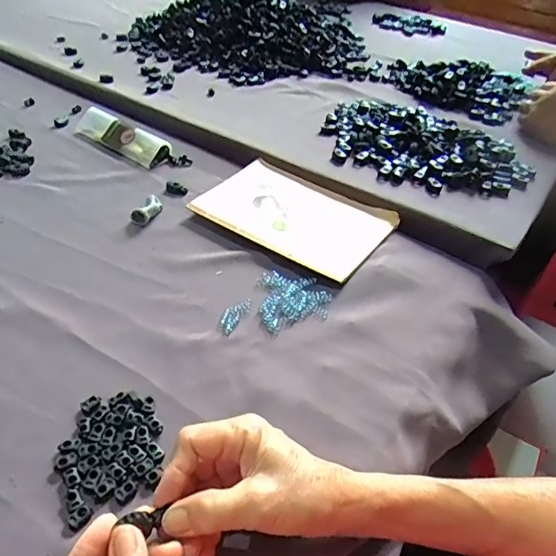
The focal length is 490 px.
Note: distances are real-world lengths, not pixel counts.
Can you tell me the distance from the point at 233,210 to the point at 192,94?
338 mm

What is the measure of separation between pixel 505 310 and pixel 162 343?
0.35m

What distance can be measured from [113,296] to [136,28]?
78.0cm

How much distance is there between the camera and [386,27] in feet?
3.96

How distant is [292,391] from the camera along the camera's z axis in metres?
0.39

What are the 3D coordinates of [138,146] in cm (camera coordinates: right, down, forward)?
(-19.7, -18.5, 68.6)

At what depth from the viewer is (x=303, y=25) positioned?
0.95 m

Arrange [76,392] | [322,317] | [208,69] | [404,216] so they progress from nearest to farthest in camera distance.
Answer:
[76,392]
[322,317]
[404,216]
[208,69]

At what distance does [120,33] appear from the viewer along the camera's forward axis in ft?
3.34

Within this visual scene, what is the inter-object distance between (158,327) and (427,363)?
24.5 cm

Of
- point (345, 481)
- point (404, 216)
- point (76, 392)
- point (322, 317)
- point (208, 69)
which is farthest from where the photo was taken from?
point (208, 69)

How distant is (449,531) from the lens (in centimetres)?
29.8

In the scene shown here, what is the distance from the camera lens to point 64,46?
952 mm

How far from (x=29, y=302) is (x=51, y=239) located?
103mm

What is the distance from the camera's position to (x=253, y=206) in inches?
22.86

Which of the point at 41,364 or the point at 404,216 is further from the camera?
the point at 404,216

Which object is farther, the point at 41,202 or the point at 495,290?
the point at 41,202

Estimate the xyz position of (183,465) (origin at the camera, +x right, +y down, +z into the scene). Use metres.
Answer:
(-0.055, 0.110, 0.285)

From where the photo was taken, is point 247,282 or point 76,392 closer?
point 76,392

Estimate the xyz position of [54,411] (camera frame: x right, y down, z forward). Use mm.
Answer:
(-173, 104, 377)

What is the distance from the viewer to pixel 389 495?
29.0 cm

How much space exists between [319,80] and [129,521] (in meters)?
0.80

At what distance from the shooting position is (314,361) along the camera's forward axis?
41.9 cm
